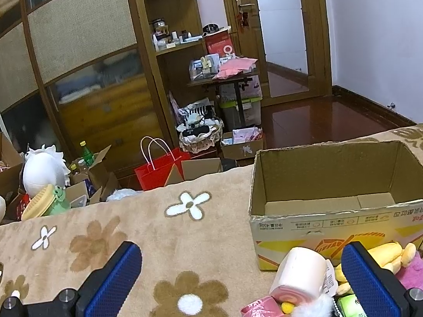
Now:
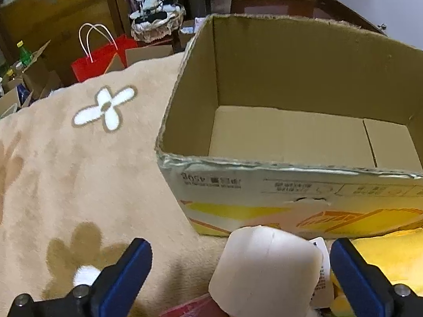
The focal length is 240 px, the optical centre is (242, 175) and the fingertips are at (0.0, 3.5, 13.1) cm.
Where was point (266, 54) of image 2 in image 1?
[290, 170]
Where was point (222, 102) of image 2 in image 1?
[269, 199]
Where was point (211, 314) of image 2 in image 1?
[271, 305]
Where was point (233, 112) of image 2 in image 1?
[276, 205]
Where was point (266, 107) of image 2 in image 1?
[294, 200]
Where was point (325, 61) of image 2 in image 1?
[323, 168]
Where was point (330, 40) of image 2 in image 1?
[324, 153]
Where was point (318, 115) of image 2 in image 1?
[326, 199]
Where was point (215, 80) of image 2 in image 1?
[263, 187]
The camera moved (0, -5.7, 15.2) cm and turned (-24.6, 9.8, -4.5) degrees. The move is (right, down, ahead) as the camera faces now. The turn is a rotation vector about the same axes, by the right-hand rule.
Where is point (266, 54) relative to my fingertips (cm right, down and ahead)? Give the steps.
Same point in image 1: (290, 170)
Lens distortion: large, but it has little effect on this depth
Corrected for the turn = (290, 170) rotated by (24.6, -9.8, 4.5) degrees = (255, 63)
Disparity in x = 255 - 266 = -11 px
Pixels from centre = 255 - 242 = 13 px
Depth = (focal length · move right - pixels from centre · move ahead) / disparity = (240 · 0 - 13 · 15.2) / (-11) = (0 - 197.6) / (-11) = -197.6 / (-11) = 18.0 cm
Right of the camera ≈ 2.1 cm
Down from the camera ≈ -10.0 cm
From the fingertips = (right, down, depth) - fingertips = (2.1, -10.0, 18.0) - (0.0, 3.5, 13.1) = (2.1, -13.5, 4.9) cm
Between the fingers? no
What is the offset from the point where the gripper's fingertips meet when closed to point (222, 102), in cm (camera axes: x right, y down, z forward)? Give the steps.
Same point in image 1: (269, 199)
Lens distortion: small
Corrected for the turn = (269, 199) rotated by (24.6, -9.8, 4.5) degrees = (230, 93)
Disparity in y = 93 - 102 = -9 px, too small to triangulate
Depth ≈ 24.3 cm
Right of the camera ≈ -2.0 cm
Down from the camera ≈ -7.6 cm
From the fingertips = (right, down, depth) - fingertips = (-2.0, -7.6, 24.3) - (0.0, 3.5, 13.1) = (-2.0, -11.1, 11.2) cm
Between the fingers? no
